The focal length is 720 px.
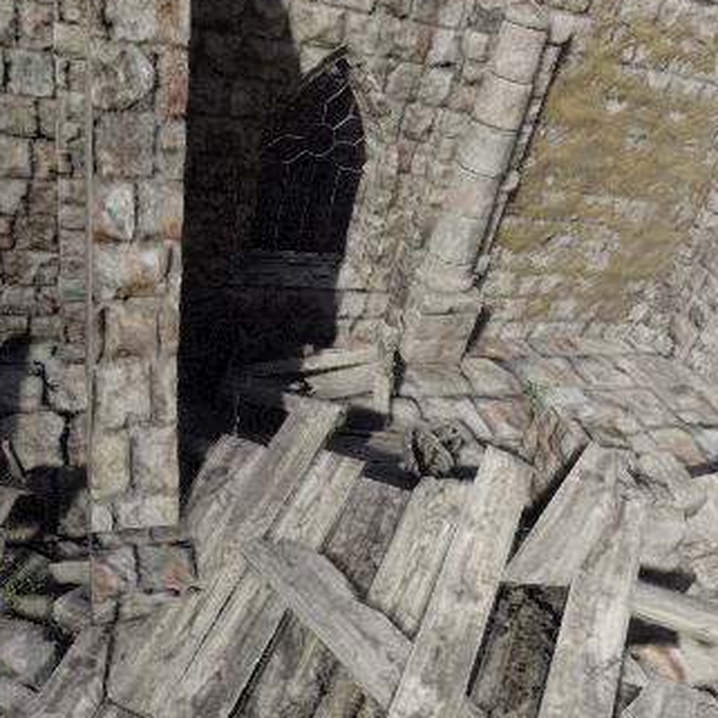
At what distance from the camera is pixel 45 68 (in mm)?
7649

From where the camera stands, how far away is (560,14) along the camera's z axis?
8.78 metres

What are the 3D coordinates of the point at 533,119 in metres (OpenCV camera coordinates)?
(2.36, -3.23, 9.62)

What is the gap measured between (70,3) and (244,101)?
2.09m

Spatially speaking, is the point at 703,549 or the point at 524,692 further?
the point at 703,549

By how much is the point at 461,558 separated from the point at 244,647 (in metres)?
1.84

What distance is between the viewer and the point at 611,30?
372 inches

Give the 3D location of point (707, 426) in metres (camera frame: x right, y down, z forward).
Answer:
(5.67, 1.09, 11.53)

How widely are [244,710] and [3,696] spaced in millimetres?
1841

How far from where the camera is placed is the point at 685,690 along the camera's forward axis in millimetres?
5009

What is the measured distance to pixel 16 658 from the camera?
18.6ft

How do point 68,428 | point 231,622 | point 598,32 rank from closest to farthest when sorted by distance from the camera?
point 231,622
point 68,428
point 598,32

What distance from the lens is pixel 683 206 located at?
11846mm

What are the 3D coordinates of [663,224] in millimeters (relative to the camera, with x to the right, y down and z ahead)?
(5107, -2249, 11921)

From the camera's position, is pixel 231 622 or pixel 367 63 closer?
pixel 231 622

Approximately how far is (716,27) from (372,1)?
515cm

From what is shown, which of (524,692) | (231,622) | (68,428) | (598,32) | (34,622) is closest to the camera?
(524,692)

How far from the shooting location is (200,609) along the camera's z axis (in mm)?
5747

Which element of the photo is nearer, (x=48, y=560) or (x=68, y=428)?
(x=48, y=560)

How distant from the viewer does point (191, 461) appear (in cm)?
701

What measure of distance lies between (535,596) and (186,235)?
20.5 feet

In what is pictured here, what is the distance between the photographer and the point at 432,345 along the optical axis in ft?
35.7

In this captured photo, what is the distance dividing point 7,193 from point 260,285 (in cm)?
334
